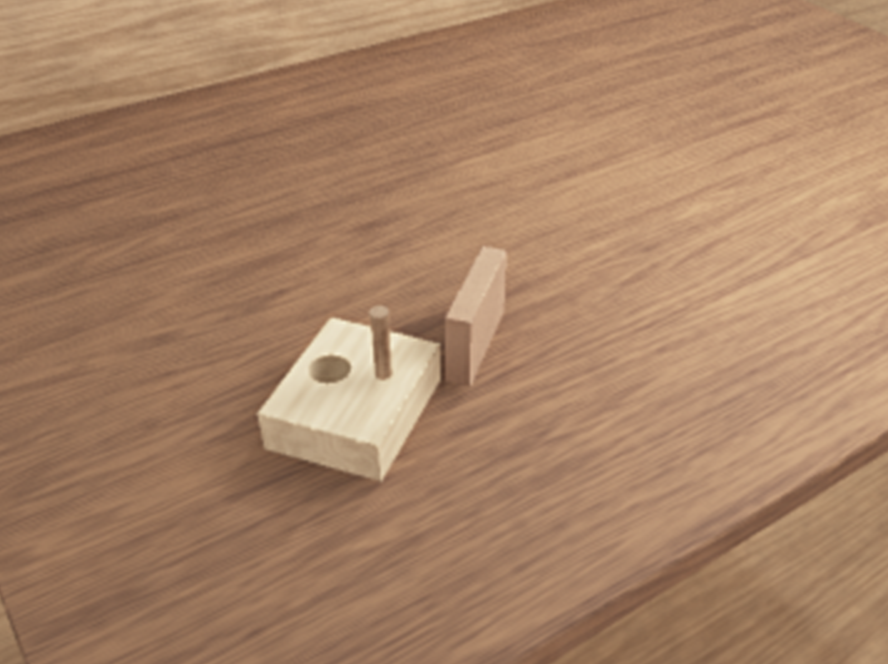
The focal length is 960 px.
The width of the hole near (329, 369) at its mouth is 3.2 centimetres.
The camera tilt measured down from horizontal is 39°.
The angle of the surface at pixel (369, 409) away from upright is 90°.
